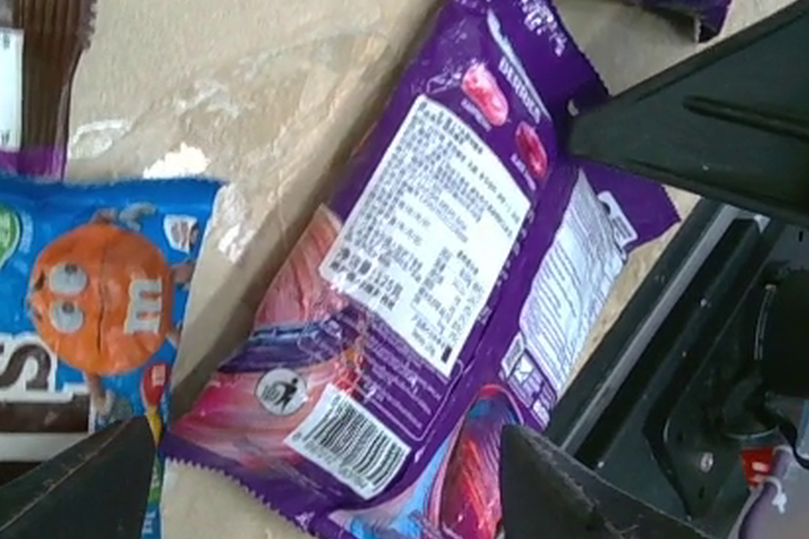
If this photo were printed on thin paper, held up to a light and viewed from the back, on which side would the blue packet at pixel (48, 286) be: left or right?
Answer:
right
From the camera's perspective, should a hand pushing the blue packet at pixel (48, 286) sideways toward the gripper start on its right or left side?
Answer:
left
